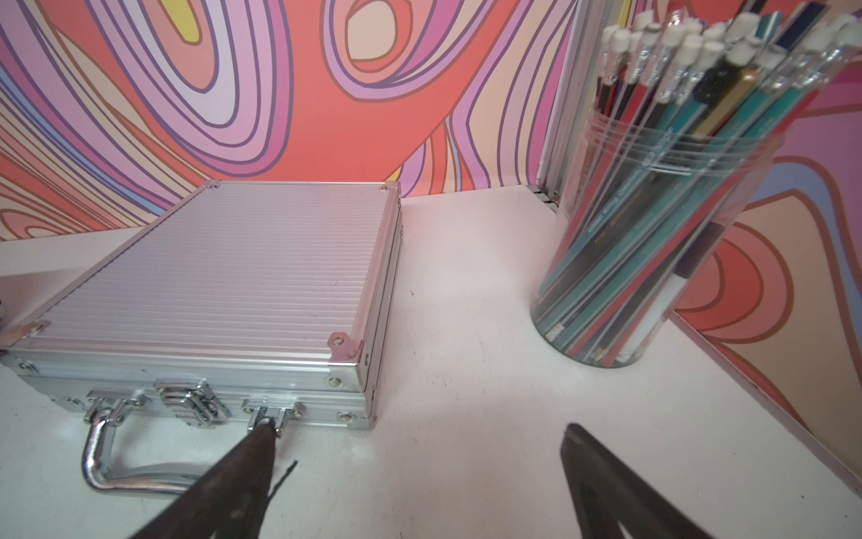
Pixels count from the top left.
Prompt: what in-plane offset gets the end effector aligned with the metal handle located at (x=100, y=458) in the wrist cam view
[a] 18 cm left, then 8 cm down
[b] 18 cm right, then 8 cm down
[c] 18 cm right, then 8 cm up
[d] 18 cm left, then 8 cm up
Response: a

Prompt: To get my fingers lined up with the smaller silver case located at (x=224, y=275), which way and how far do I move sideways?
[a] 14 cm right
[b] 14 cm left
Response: b

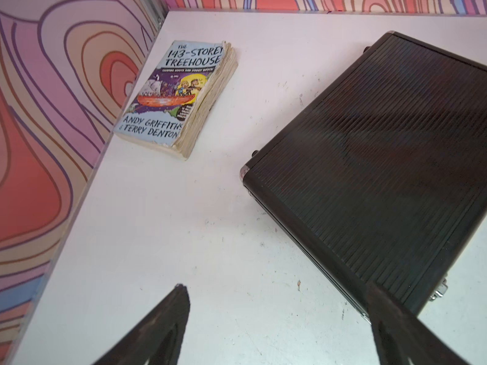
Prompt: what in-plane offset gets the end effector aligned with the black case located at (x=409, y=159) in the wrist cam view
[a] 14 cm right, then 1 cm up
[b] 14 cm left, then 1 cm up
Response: a

